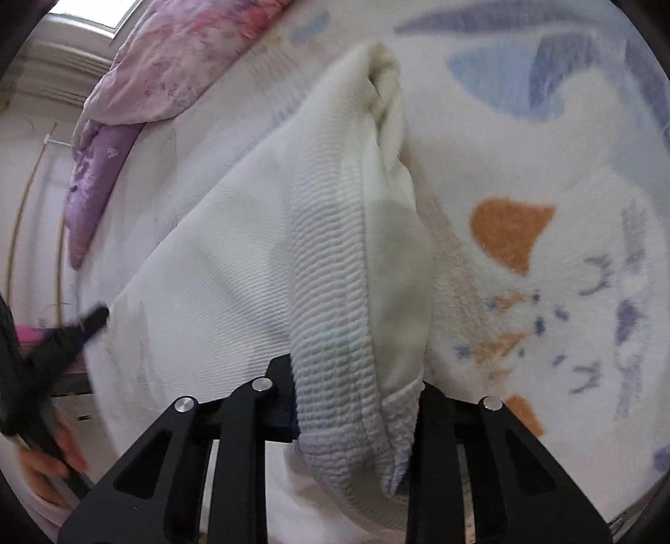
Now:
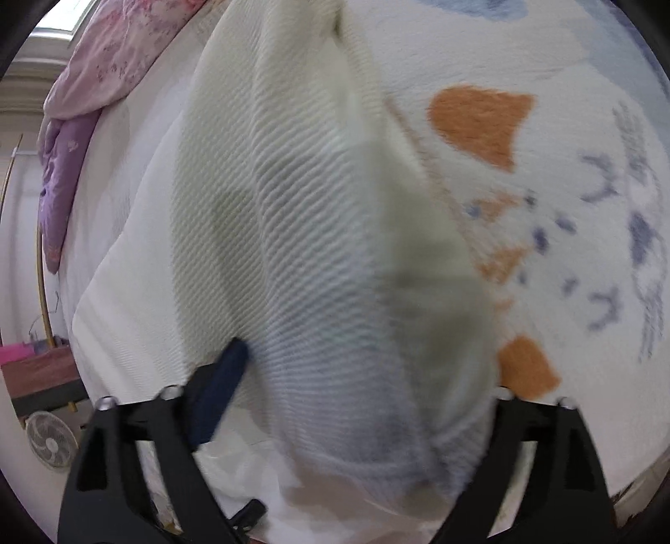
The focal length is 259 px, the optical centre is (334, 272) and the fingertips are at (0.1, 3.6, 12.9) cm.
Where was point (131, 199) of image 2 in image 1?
[178, 220]
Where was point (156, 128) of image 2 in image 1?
[213, 164]
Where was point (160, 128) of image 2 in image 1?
[218, 165]
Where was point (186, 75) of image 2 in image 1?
[243, 117]
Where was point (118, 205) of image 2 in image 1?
[164, 223]
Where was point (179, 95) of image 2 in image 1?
[236, 136]
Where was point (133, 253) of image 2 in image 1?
[175, 269]
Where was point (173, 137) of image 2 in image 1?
[234, 179]
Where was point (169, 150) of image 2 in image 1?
[228, 189]
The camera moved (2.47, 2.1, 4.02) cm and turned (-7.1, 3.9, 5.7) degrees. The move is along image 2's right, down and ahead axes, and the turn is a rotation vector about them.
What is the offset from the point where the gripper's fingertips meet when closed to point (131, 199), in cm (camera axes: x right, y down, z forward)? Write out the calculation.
In image 1: (178, 220)
Lens distortion: too large to triangulate
Depth by eye ≈ 17.8 cm
Right of the camera ≈ -18.9 cm
Down from the camera ≈ -6.8 cm
Offset = (right, down, depth) - fingertips = (-18.9, -6.8, 17.8) - (0.1, 3.6, 12.9) = (-19.0, -10.4, 4.9) cm
Would the fingertips close on that exact spot? no
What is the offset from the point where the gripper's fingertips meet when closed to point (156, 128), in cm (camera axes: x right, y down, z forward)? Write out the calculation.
In image 1: (213, 164)
Lens distortion: too large to triangulate
Depth by eye ≈ 16.3 cm
Right of the camera ≈ -16.0 cm
Down from the camera ≈ -12.9 cm
Offset = (right, down, depth) - fingertips = (-16.0, -12.9, 16.3) - (0.1, 3.6, 12.9) = (-16.1, -16.5, 3.4) cm
Would the fingertips close on that exact spot? no
